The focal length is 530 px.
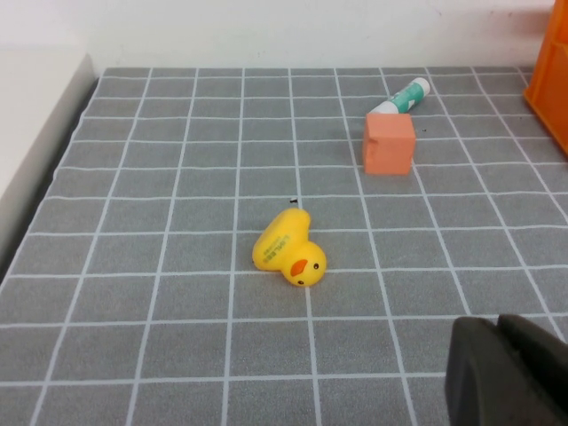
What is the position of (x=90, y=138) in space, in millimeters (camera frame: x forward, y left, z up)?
(479, 169, 72)

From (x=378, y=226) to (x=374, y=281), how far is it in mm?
56

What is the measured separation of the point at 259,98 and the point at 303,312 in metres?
0.275

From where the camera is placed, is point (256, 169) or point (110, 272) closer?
point (110, 272)

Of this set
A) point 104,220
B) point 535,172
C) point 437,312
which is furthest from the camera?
point 535,172

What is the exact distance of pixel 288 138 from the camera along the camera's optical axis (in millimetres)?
483

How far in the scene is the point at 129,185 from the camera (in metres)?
0.428

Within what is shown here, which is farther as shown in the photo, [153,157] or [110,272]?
[153,157]

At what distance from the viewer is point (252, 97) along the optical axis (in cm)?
54.0

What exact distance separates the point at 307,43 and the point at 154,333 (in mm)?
378

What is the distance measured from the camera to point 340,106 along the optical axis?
0.530 metres

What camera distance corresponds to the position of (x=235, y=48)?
0.578 meters

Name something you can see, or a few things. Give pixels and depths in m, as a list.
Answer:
- rubber duck (289, 254): 0.334 m

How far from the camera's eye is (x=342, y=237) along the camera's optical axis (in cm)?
38.6

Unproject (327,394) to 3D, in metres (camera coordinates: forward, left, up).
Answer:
(0.292, -0.026, -0.095)

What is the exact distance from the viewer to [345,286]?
351 millimetres

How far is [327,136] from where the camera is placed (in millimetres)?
488

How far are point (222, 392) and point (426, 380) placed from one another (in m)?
0.113
